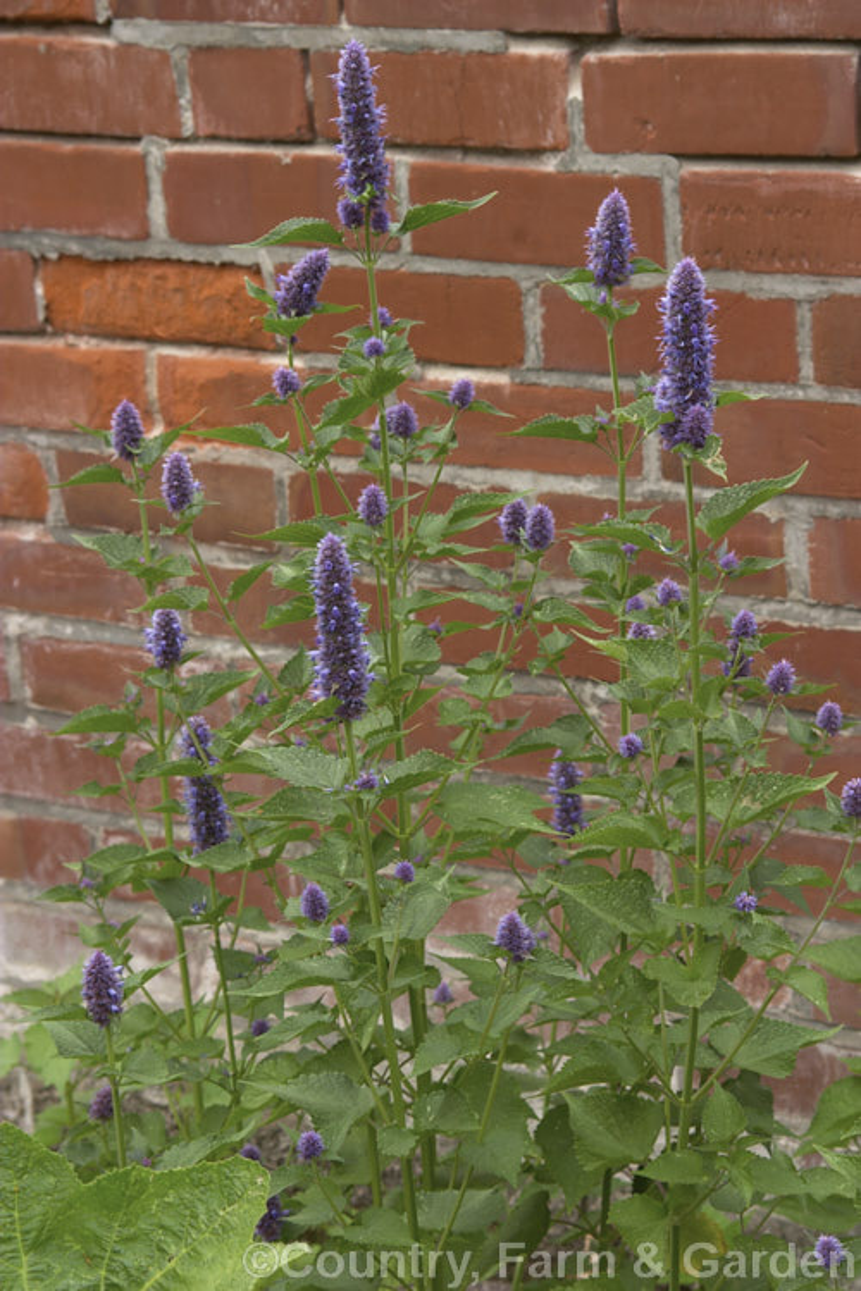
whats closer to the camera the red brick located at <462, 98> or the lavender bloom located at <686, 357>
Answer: The lavender bloom
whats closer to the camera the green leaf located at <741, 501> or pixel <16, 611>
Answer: The green leaf located at <741, 501>
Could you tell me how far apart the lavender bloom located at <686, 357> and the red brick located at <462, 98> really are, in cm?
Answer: About 67.0 centimeters
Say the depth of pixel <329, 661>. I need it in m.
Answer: About 1.707 meters
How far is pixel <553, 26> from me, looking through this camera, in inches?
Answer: About 87.0 inches
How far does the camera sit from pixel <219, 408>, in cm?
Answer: About 247.1 centimeters
